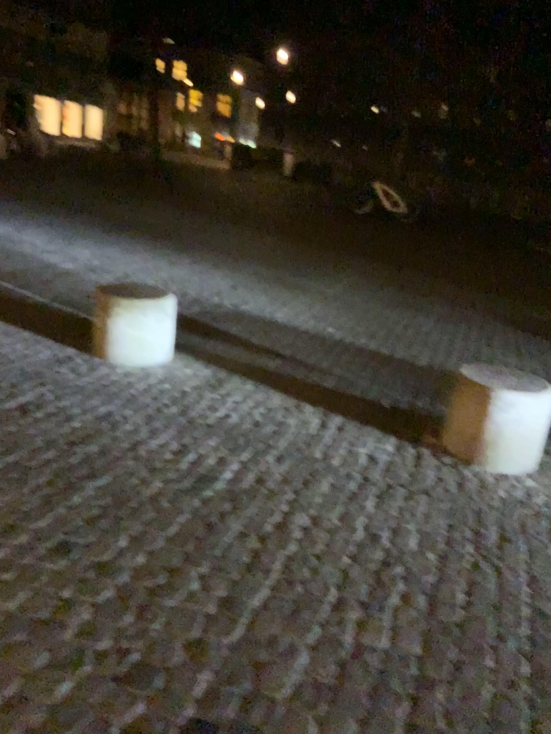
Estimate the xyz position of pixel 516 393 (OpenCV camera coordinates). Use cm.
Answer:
(121, 17, 309)

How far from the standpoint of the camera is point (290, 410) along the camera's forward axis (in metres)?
3.55

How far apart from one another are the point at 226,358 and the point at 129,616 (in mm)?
2498

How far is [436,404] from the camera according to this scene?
3.83 meters

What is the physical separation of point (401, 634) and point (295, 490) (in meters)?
0.88

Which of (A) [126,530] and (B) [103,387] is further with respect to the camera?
(B) [103,387]

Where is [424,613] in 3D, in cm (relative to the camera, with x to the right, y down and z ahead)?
(49, 84, 203)

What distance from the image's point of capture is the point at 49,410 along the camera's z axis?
3084mm

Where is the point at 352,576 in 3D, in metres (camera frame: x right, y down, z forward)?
(0.27, 0.76, 2.16)

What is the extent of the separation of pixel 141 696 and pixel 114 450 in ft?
4.44

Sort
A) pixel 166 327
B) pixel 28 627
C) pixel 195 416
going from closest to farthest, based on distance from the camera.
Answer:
pixel 28 627 < pixel 195 416 < pixel 166 327

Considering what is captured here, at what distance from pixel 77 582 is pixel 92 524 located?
32 cm

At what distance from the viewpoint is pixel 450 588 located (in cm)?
218

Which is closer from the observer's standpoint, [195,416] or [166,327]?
[195,416]

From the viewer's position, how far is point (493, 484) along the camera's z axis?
2.98 meters

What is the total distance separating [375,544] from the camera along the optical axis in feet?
7.79

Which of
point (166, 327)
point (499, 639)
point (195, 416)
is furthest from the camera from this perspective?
point (166, 327)

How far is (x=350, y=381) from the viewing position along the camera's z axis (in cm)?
409

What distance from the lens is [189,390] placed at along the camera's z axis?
142 inches

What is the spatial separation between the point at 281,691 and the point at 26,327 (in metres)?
3.35

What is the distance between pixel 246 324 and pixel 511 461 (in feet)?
8.24

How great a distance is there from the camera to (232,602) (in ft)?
6.37
